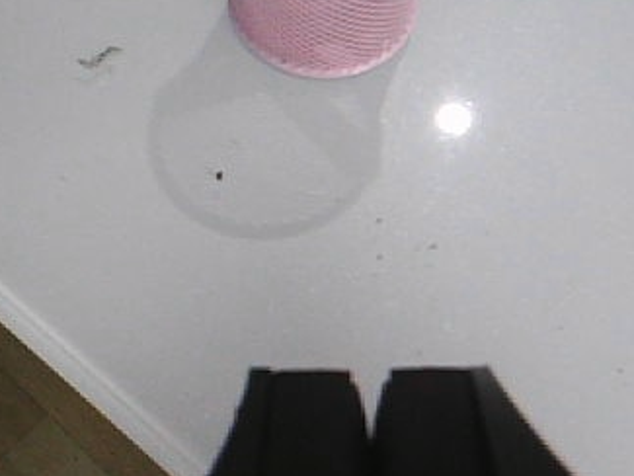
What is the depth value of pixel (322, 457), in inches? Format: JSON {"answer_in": 3.9}
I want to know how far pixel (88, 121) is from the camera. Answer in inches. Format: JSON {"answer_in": 15.1}
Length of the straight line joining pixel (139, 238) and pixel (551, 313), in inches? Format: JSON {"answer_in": 6.1}
